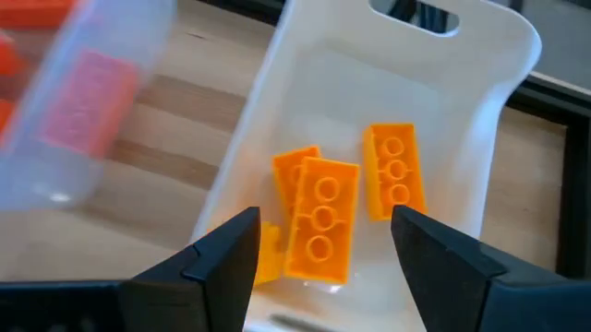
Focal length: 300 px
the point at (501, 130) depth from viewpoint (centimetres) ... 24.7
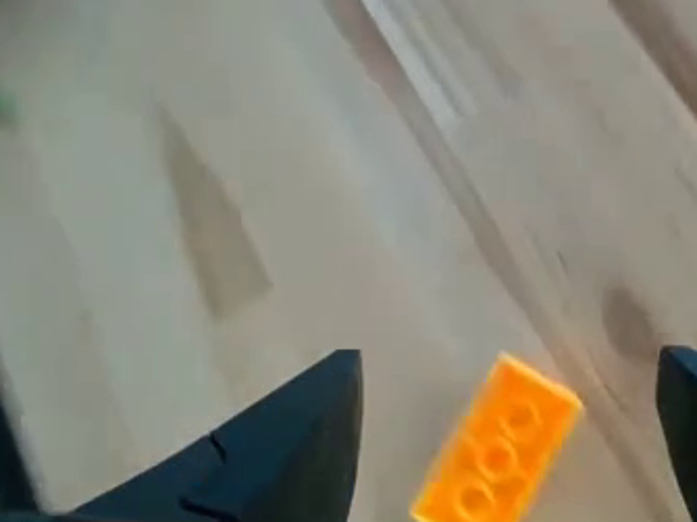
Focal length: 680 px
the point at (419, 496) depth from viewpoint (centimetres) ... 25.5
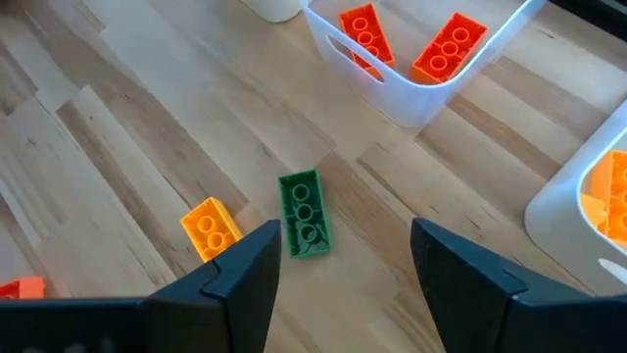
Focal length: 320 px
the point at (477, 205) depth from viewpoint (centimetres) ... 25.0
